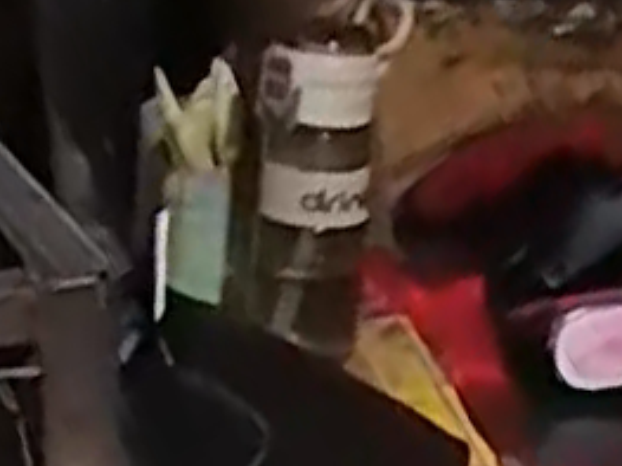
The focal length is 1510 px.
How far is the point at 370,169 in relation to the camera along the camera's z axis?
0.994 m

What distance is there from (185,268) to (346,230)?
0.517 feet

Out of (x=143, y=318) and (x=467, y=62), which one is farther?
(x=467, y=62)

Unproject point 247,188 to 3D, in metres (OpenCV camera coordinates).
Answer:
(-0.043, -0.030, 1.029)

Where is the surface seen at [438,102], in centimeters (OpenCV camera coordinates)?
(8.5, -8.7, 101.4)

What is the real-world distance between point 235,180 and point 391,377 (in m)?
0.175

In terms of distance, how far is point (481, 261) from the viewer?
1292 millimetres

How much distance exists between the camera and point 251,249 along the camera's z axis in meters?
1.002

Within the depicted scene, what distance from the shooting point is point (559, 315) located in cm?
105.9

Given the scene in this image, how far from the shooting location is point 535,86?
104.1cm

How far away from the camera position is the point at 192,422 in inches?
28.12

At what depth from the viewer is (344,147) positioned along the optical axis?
95.7 cm

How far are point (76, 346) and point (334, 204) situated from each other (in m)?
0.471

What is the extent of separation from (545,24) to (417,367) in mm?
244

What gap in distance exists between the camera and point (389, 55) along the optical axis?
96.7 centimetres

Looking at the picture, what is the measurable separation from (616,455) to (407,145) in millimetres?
260

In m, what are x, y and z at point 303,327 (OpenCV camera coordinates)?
(-0.005, 0.062, 0.987)

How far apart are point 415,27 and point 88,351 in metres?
0.529

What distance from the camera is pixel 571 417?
3.484 ft
